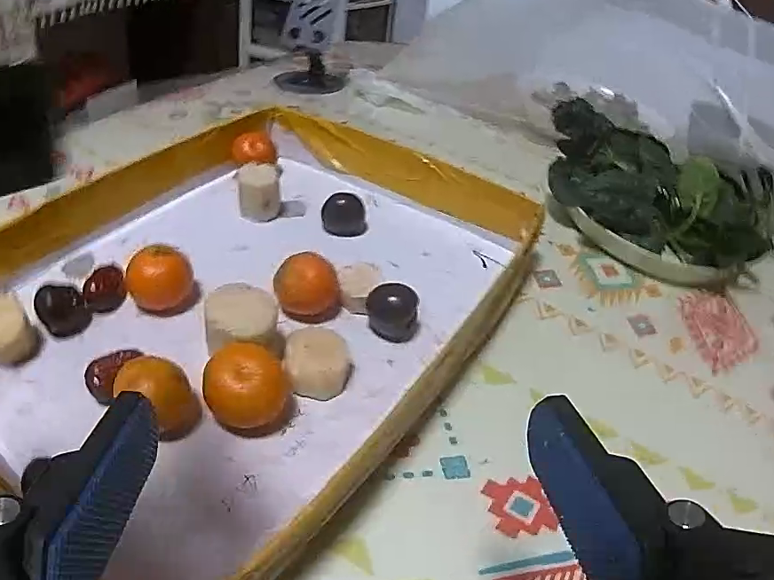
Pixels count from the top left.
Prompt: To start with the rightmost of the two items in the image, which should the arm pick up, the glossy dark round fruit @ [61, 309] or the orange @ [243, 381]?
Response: The orange

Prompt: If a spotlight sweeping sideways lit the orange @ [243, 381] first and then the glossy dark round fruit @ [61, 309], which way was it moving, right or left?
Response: Left

